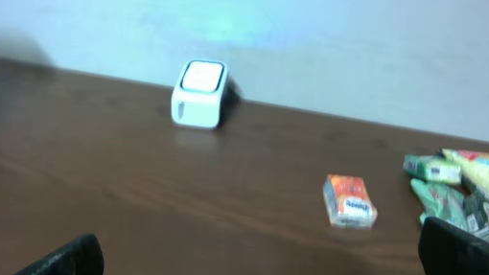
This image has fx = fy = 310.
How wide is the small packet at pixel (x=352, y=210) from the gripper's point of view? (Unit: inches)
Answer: 2.3 in
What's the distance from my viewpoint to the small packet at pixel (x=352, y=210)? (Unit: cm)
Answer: 38.9 cm
